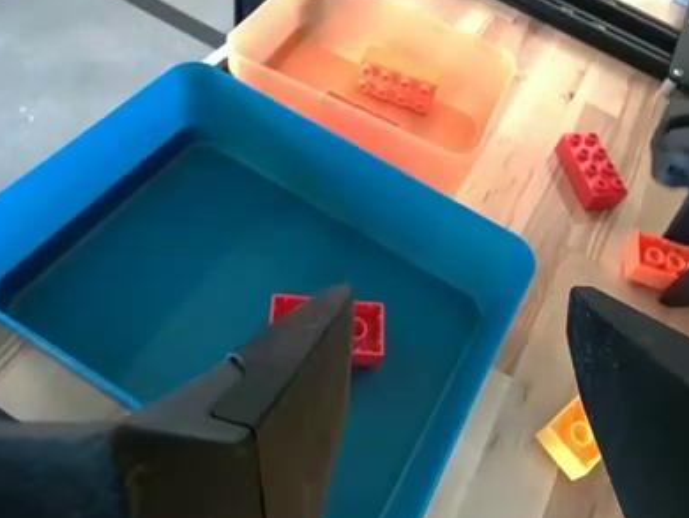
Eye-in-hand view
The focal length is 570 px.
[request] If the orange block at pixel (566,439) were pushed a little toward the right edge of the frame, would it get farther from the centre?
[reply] Yes.
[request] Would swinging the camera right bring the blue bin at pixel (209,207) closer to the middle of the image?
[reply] No.
